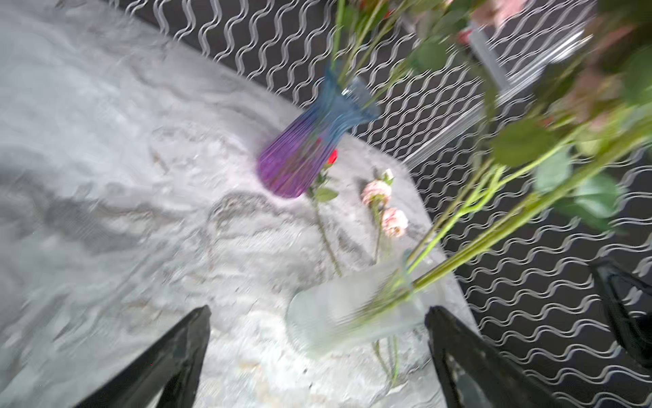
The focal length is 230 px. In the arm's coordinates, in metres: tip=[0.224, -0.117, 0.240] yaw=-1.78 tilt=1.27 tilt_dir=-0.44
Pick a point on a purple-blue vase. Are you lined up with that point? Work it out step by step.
Purple-blue vase: at (290, 162)
Going straight down, the gripper lands at: (180, 377)
Offset right in the image ≈ 0.051 m
Offset up in the image ≈ 0.259 m
Image right, in the arm's axes = (cos(yaw), sin(yaw)) = (cos(-1.78), sin(-1.78)) = (-0.208, -0.978)
Image up, in the arm's axes = (-sin(yaw), cos(yaw)) = (0.978, -0.208)
Move = offset right · image right + offset up · image up = 0.051 · (-0.208, -0.978) + 0.259 · (0.978, -0.208) = (0.243, -0.104) m
New position = tip + move = (0.224, -0.117) + (0.243, -0.104) = (0.467, -0.221) m
Distance to move = √(0.243² + (-0.104)²) = 0.264 m
Lined up (within 0.02 m)? 0.264 ≥ 0.02, so no
